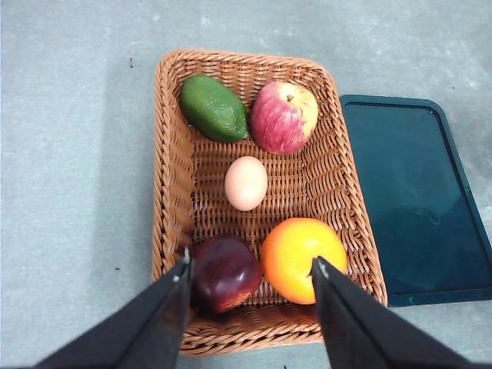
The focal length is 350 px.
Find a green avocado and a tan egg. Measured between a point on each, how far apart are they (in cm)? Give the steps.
Green avocado: pixel (212, 108), depth ≈ 35.6 cm
Tan egg: pixel (247, 178), depth ≈ 34.4 cm
Difference in the image plane ≈ 8.1 cm
Depth difference = 35.6 - 34.4 = 1.2 cm
Distance = √(difference in the image plane² + depth difference²) = √(8.1² + 1.2²) = 8.2 cm
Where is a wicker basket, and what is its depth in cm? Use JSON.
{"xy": [313, 182], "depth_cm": 39.1}
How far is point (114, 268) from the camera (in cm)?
33.3
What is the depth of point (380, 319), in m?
0.084
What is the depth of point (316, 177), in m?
0.389
